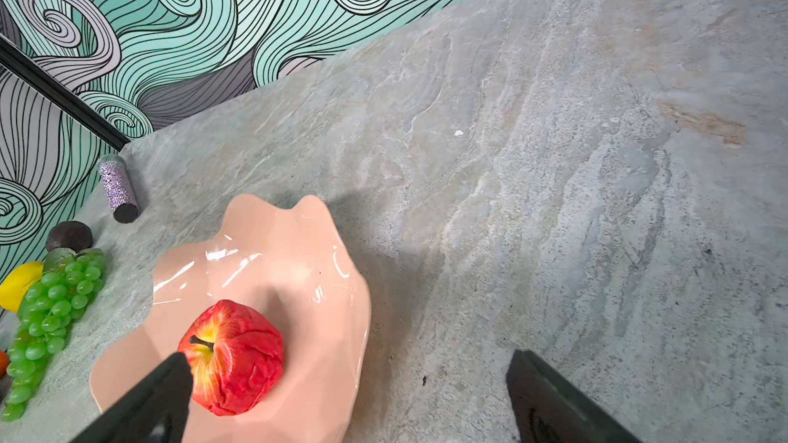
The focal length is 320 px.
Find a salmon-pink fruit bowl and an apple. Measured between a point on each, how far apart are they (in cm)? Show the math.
Salmon-pink fruit bowl: at (277, 264), depth ≈ 30.6 cm
Apple: at (232, 349), depth ≈ 21.7 cm
Difference across the image ≈ 3.5 cm
Depth difference = 30.6 - 21.7 = 8.9 cm
Total distance = √(difference across the image² + depth difference²) = √(3.5² + 8.9²) = 9.6 cm
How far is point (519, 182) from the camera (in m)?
0.27
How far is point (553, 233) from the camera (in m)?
0.23
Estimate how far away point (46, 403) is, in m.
0.38
